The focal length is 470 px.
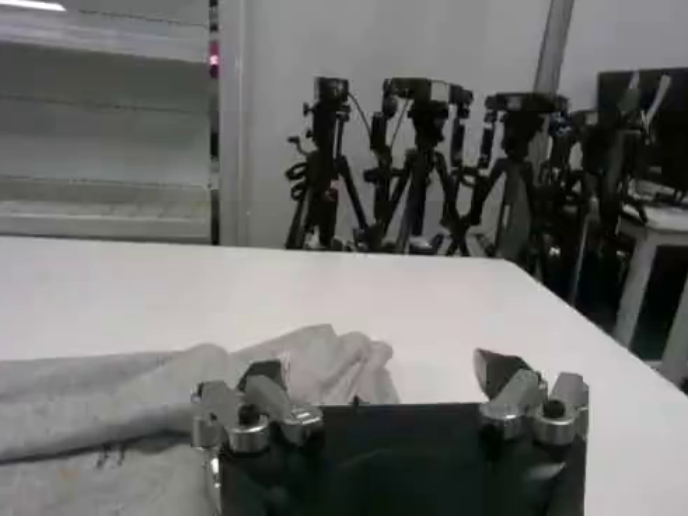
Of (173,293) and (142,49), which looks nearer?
(173,293)

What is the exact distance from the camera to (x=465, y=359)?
15.99 inches

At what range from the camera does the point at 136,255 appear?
61.7cm

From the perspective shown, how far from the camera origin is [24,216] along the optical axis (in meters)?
0.990

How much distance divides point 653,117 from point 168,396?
163.2cm

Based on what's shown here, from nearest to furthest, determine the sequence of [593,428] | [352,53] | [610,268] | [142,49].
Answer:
1. [593,428]
2. [142,49]
3. [610,268]
4. [352,53]

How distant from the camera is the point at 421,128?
1.216 m

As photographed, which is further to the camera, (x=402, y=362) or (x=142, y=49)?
(x=142, y=49)

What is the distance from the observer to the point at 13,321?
0.429 metres

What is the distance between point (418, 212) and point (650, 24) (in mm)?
1262

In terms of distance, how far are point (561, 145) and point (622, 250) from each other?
35.1cm

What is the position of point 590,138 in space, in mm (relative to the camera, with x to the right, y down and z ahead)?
(713, -346, 1296)

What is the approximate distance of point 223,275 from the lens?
22.39 inches

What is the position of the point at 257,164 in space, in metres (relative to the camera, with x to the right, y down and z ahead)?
(-0.276, -0.298, 1.520)

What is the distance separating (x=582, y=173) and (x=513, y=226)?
276mm

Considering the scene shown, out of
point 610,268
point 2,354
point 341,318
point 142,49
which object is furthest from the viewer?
point 610,268

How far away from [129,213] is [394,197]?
636mm

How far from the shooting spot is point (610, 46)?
1.664 metres

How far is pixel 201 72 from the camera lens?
1.295 m

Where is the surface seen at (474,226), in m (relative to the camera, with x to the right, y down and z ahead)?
(0.406, -0.097, 1.421)

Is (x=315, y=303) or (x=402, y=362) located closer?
(x=402, y=362)

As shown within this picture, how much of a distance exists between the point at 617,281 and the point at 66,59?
159.9 centimetres

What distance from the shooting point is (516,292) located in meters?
0.576
